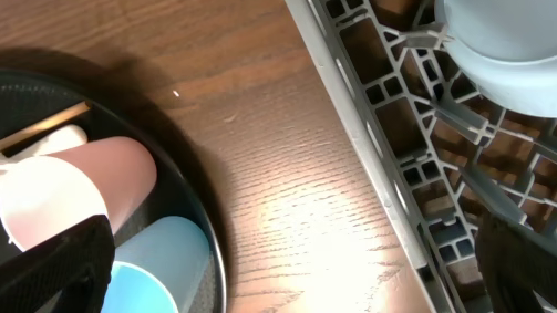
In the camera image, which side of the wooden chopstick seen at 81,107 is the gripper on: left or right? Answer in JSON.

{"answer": "right"}

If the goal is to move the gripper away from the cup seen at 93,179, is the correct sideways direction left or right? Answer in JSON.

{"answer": "right"}

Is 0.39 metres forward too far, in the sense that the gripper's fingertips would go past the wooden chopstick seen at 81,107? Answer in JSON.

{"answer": true}

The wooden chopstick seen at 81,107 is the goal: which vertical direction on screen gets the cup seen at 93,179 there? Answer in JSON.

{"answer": "up"}

